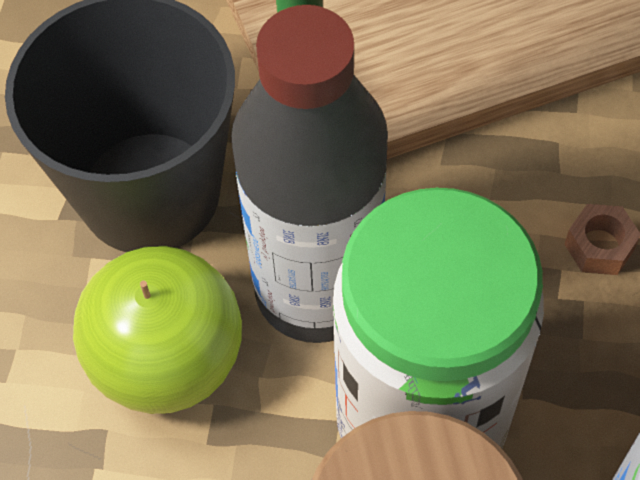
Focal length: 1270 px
Tell me the distance between the jar at (x=436, y=311) and point (x=361, y=271).
The Euclidean distance from the jar at (x=436, y=311) to point (x=361, y=271) measures 0.026 m.
When you look at this photo, can you tell me which of the two, the bottle at (x=306, y=166) or the nut at (x=609, y=224), is positioned farther away from the camera that took it?
In terms of distance to the camera, between the bottle at (x=306, y=166) and the nut at (x=609, y=224) the larger belongs to the nut.
Give me the range from the camera to the cup at (x=127, y=116).
From where the picture was taken, the cup at (x=127, y=116) is about 0.556 m away.
